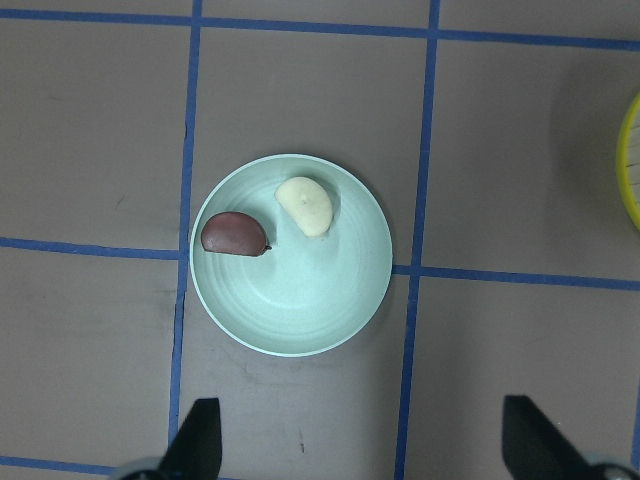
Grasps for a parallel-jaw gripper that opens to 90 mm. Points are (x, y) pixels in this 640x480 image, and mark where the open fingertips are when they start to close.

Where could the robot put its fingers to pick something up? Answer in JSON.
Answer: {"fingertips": [[286, 224], [333, 184]]}

